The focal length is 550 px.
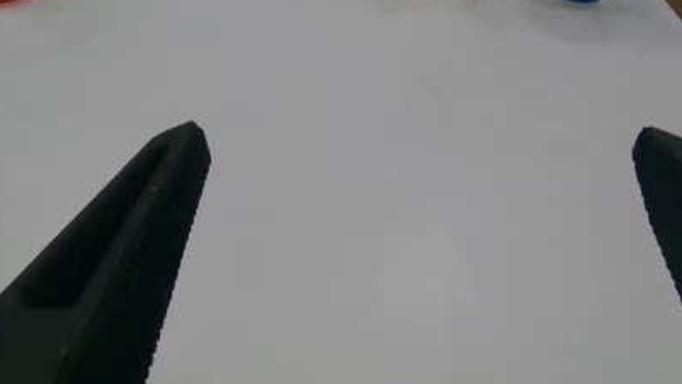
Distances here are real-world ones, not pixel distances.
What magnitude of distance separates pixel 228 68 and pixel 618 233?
274 millimetres

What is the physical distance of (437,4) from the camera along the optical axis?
0.479 meters

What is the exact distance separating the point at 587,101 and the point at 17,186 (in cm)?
36.5

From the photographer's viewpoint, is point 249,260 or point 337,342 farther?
point 249,260

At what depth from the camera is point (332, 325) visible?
25.3 centimetres

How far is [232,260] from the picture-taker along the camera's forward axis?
276 millimetres

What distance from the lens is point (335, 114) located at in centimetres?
36.1

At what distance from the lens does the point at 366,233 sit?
0.292 meters

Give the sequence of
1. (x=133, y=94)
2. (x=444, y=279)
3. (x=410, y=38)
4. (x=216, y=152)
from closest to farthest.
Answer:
1. (x=444, y=279)
2. (x=216, y=152)
3. (x=133, y=94)
4. (x=410, y=38)

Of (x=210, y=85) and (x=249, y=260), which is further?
(x=210, y=85)

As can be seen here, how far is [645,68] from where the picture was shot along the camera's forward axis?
0.421 metres

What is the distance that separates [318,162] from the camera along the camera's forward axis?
1.077 ft

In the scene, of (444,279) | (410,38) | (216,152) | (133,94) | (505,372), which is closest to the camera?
(505,372)

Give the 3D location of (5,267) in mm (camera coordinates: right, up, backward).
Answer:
(-155, -35, -268)

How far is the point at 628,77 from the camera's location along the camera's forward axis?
0.410 meters

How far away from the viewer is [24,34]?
1.341 ft

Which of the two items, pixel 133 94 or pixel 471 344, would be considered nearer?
pixel 471 344

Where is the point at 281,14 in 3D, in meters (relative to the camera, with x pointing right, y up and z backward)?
(-0.048, 0.146, -0.451)

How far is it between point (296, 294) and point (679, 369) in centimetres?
17.8

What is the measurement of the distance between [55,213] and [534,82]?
322 mm

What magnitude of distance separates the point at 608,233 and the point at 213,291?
8.33 inches

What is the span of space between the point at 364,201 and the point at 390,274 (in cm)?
5.0

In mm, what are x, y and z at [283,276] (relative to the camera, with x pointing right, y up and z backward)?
(-27, -40, -270)
